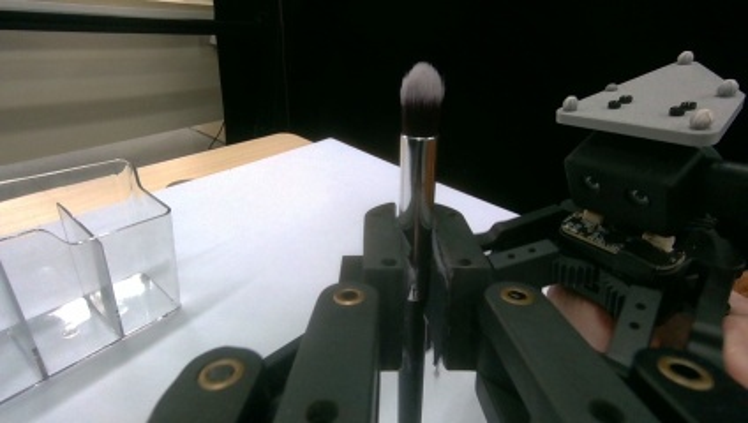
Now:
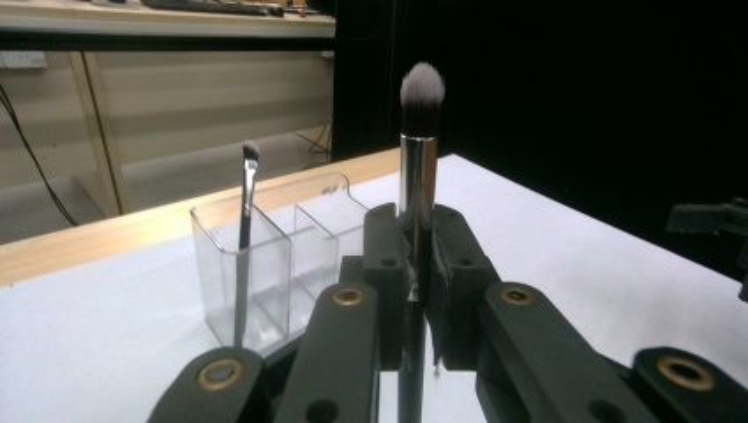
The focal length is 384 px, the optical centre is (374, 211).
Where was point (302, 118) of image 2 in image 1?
[195, 112]
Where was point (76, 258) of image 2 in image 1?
out of view
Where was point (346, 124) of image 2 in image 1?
[240, 115]
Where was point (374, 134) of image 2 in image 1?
[274, 125]
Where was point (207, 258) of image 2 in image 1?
out of view
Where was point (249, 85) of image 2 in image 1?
[123, 76]
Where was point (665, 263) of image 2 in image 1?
hidden
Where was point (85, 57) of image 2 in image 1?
out of view
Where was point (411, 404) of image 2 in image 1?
on the gripper
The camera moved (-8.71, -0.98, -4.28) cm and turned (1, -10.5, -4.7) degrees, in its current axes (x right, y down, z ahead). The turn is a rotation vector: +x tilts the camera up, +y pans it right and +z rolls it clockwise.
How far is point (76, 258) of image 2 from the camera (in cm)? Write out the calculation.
Same point in image 1: out of view, so can't triangulate
Depth by eye ≈ 36.9 cm
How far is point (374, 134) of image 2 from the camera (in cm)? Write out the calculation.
Same point in image 1: (274, 125)
Lens distortion: small
Without the rotation = (274, 125) rotated by (-1, 10.5, 4.7) degrees = (353, 130)
Parallax in x = 353 - 374 = -21 px
Pixels from centre = 353 - 374 = -21 px
Depth = (focal length * move right - pixels from centre * move ahead) / parallax = (384 * (-8.71) - (-21) * (-4.28)) / (-21) = (-3344.64 - 89.88) / (-21) = -3434.52 / (-21) = 163.5 cm
